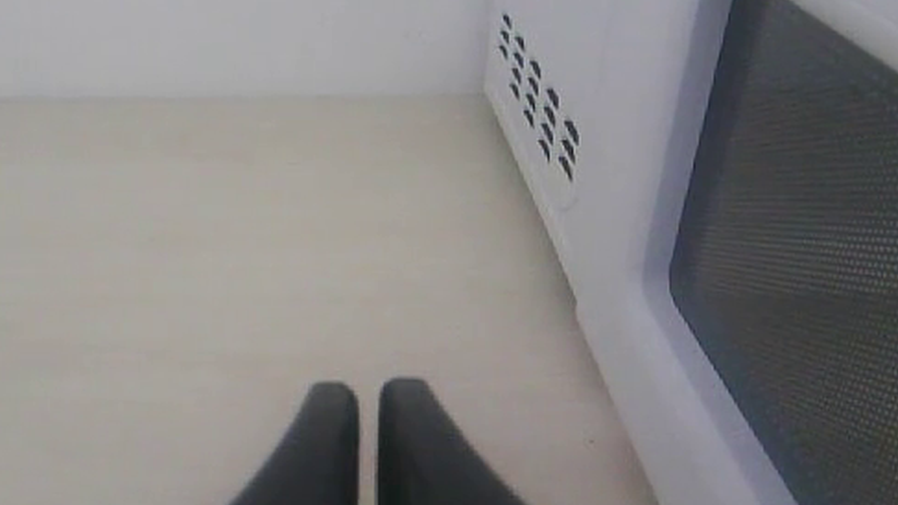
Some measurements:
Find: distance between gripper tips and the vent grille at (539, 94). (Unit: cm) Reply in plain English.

Straight-line range from the fingertips to the vent grille at (539, 94): 40.0 centimeters.

